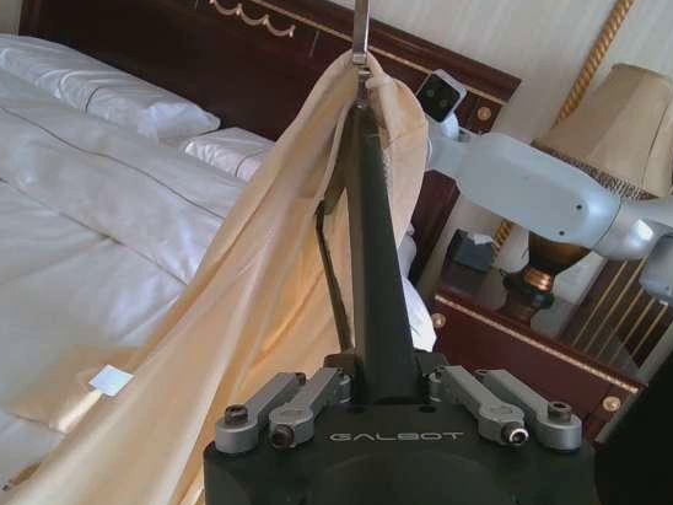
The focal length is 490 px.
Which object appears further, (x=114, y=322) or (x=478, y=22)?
(x=478, y=22)

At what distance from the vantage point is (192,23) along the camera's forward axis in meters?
1.842

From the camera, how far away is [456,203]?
5.727ft

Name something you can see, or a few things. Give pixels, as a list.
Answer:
- cloth (257, 321)

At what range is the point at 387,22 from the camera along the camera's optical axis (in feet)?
5.576

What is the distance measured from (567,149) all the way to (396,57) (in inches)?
27.01

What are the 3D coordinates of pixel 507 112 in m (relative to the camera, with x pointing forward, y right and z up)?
(1.654, 0.596, 0.486)

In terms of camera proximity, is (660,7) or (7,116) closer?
(7,116)

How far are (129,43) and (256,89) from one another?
56.6 cm

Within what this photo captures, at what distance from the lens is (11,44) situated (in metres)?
1.695

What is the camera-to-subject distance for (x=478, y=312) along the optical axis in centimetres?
132.3

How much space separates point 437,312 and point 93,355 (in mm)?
938

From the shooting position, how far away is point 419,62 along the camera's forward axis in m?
1.647

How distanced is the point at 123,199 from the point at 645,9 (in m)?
1.610

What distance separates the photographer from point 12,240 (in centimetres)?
76.6

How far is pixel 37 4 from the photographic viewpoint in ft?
6.519

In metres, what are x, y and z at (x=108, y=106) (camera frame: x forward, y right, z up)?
(1.591, -0.737, 0.474)
